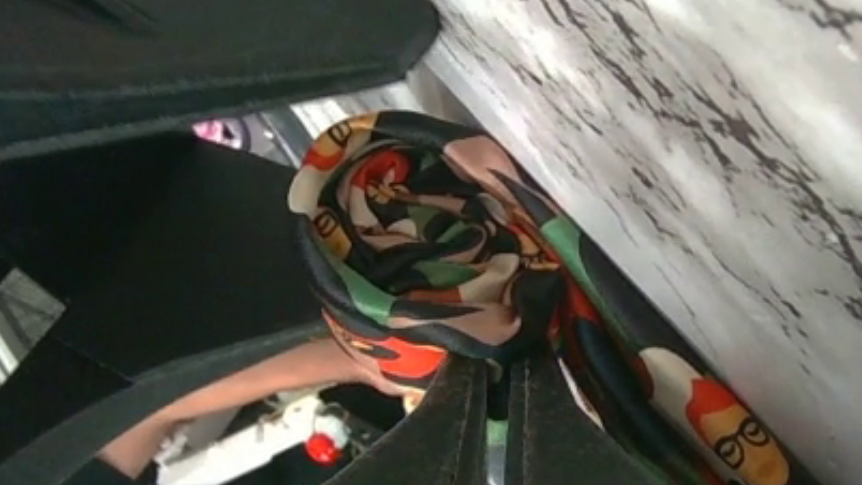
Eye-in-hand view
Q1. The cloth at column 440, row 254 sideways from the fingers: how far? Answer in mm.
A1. left: 10

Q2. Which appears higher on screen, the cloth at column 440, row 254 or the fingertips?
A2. the cloth at column 440, row 254

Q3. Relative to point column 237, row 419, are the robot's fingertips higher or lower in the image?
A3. higher

